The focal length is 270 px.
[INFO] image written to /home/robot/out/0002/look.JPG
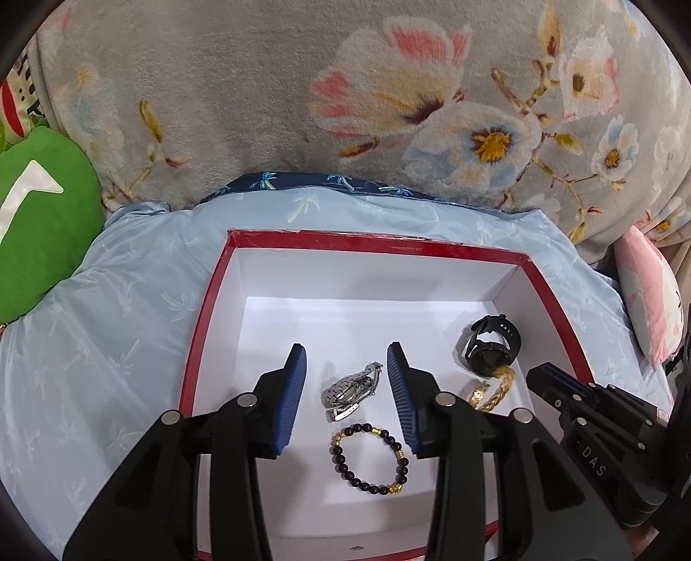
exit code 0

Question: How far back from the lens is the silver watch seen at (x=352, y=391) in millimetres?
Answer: 214

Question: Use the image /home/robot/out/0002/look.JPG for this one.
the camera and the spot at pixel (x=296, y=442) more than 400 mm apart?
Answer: no

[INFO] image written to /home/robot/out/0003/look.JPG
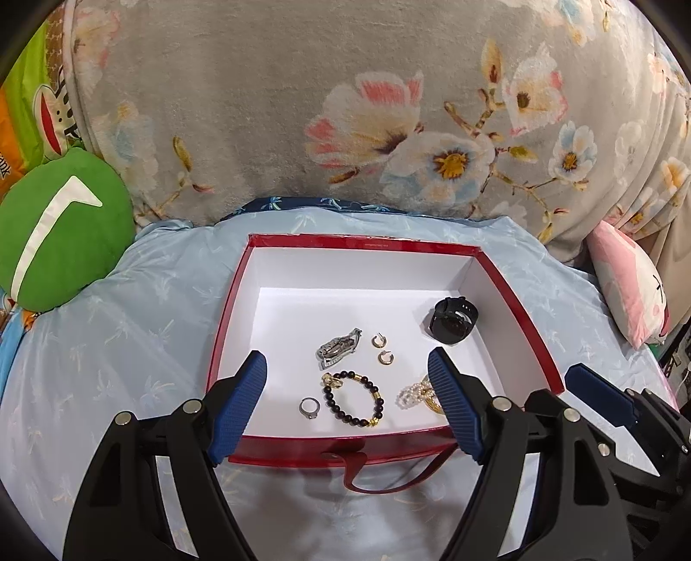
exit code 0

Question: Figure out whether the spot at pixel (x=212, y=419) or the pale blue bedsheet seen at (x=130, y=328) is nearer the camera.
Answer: spot at pixel (x=212, y=419)

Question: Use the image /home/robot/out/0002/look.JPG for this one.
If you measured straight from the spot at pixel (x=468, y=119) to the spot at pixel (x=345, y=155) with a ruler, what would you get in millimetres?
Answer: 178

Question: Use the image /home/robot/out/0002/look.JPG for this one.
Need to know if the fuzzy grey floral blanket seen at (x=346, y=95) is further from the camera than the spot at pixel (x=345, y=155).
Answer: no

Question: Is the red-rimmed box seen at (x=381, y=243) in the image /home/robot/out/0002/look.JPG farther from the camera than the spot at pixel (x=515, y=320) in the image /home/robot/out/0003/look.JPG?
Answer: no

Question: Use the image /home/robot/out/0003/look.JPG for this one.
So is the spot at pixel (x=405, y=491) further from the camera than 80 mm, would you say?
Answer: yes

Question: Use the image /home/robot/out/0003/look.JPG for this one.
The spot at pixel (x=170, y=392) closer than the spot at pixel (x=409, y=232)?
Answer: yes

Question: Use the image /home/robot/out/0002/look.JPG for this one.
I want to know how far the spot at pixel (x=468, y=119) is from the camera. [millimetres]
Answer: 279

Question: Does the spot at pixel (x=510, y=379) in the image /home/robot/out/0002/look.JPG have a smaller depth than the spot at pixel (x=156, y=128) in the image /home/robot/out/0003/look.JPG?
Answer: yes

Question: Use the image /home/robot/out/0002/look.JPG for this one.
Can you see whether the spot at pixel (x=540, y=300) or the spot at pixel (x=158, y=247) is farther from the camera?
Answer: spot at pixel (x=158, y=247)

